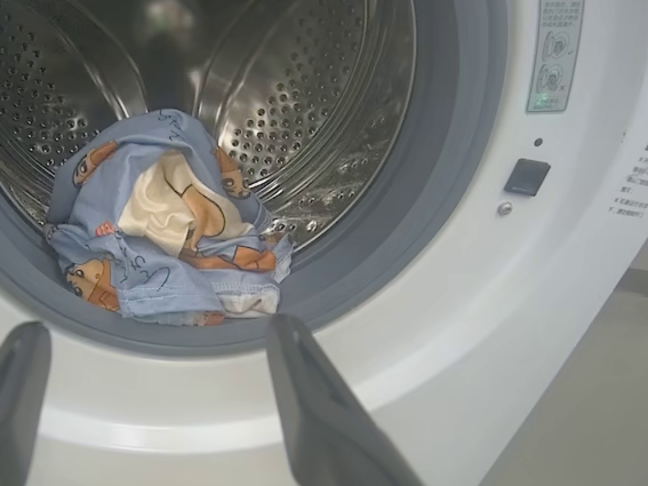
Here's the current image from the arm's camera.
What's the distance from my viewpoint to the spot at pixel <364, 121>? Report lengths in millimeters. Depth: 711 millimeters.
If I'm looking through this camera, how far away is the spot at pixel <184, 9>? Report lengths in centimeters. Its depth is about 59.6 centimeters.
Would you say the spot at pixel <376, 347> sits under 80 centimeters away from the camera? yes
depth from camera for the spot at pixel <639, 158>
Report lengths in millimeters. 384 millimeters.
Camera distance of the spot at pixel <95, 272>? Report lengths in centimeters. Roughly 34.0 centimeters from the viewpoint.
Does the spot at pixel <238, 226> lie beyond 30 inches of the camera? no
